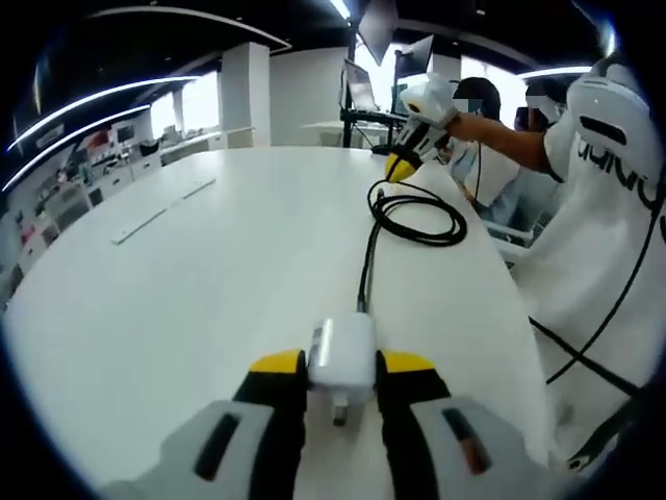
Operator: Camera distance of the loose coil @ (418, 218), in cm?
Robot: 31 centimeters, roughly.
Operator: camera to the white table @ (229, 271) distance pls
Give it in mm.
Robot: Depth: 204 millimeters.
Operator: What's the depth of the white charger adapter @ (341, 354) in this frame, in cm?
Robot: Close to 9 centimeters.
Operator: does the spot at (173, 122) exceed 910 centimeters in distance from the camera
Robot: no
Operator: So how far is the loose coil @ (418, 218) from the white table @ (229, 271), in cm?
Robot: 26 centimeters or so.
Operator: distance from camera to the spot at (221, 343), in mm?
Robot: Estimated at 137 millimeters.
